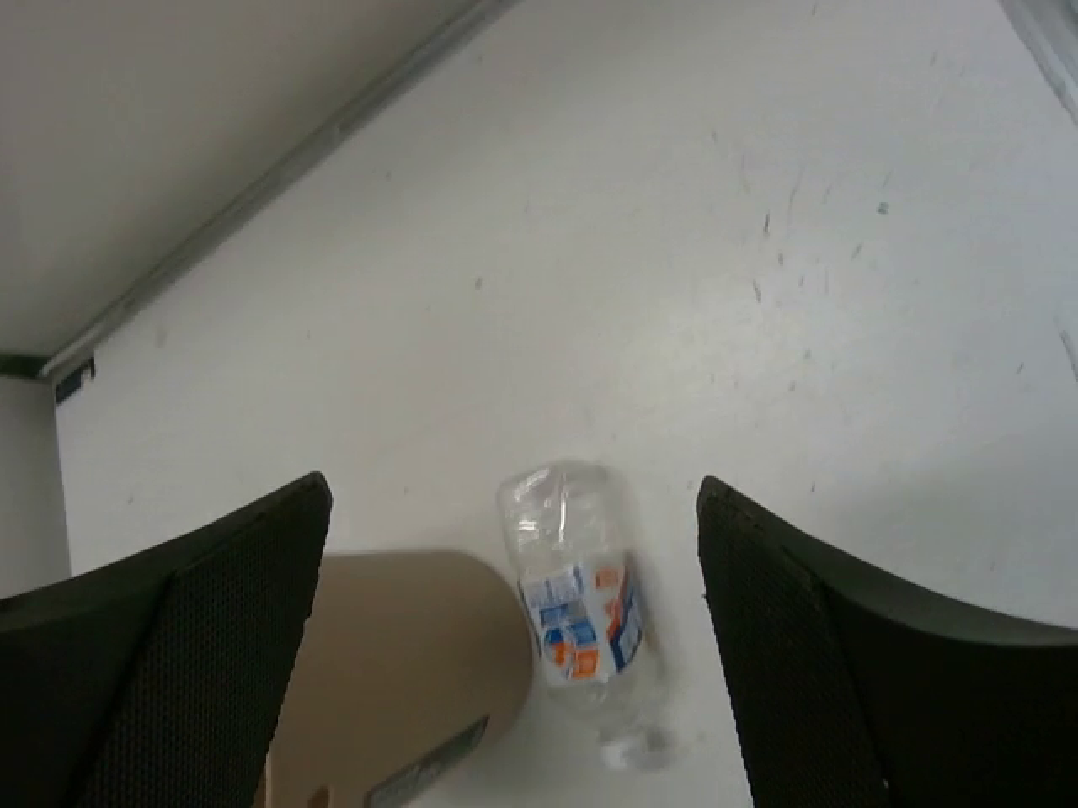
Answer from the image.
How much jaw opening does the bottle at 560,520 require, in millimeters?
around 71 millimeters
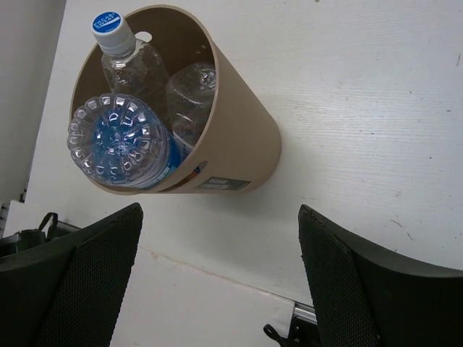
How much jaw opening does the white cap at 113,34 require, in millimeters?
around 30 millimeters
